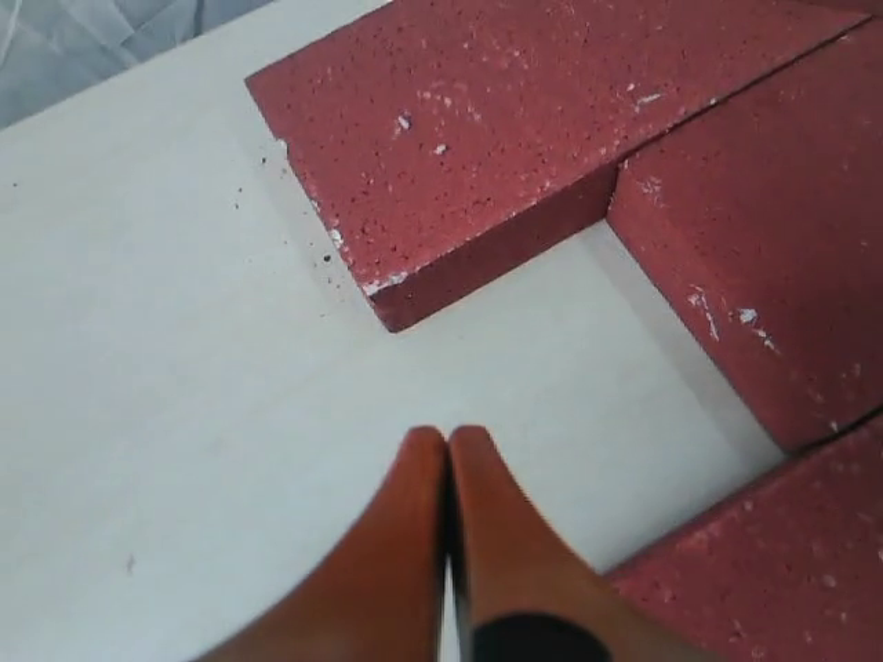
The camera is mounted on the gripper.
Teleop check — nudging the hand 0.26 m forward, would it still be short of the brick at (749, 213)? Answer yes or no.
no
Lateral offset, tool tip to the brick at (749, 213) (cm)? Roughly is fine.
right: 11 cm
